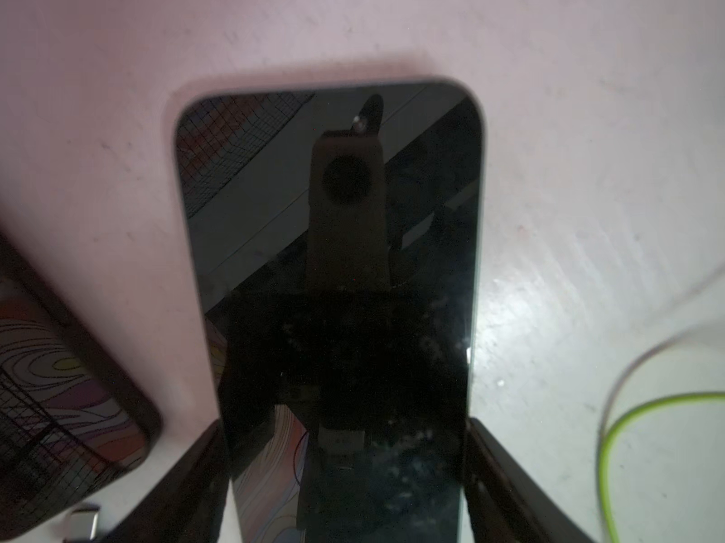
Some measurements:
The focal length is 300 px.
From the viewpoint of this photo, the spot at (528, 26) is 7.4cm away.
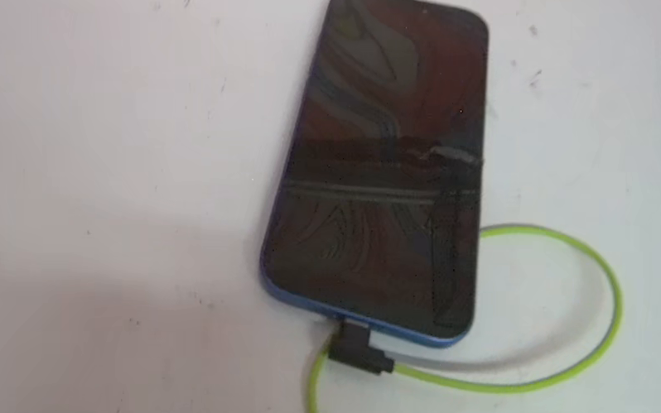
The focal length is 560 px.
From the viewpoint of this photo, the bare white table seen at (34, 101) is 20.4cm away.
